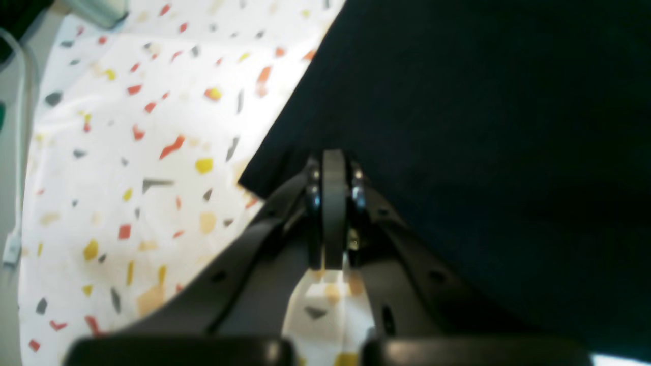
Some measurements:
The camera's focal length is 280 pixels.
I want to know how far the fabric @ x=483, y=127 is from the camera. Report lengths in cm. approximately 12.3 centimeters
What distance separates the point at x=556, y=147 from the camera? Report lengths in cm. approximately 11.3 centimeters
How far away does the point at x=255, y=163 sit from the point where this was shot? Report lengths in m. approximately 0.152 meters
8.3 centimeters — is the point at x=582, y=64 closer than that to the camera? nope
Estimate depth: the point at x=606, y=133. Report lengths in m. approximately 0.109 meters
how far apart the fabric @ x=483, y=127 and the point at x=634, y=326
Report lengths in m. approximately 0.089 meters
